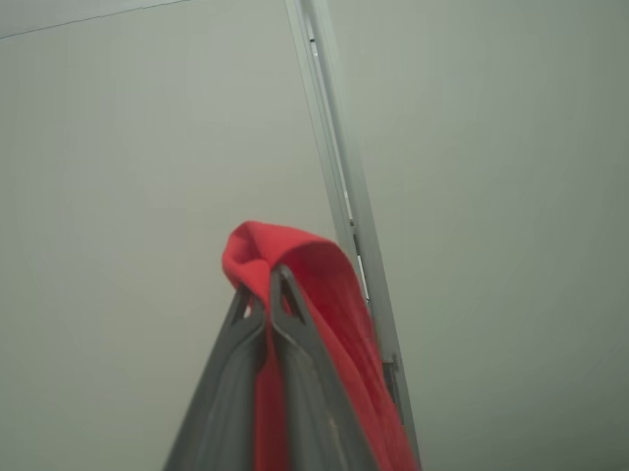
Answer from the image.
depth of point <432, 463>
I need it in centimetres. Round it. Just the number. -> 66
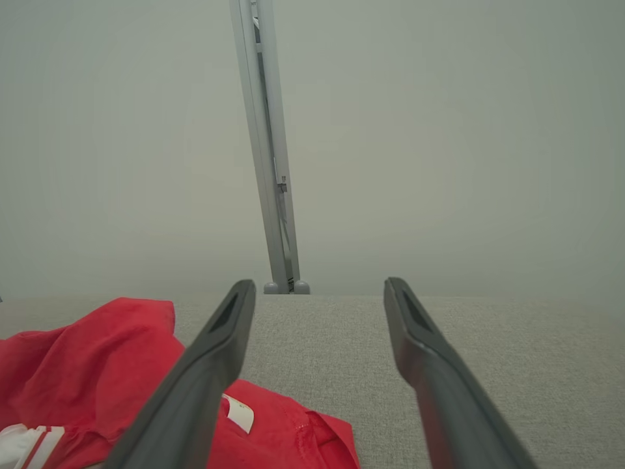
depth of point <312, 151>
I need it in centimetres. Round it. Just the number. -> 69
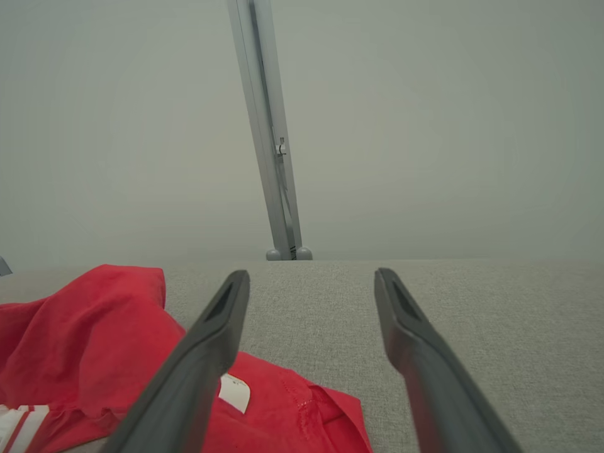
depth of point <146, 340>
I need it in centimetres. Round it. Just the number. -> 20
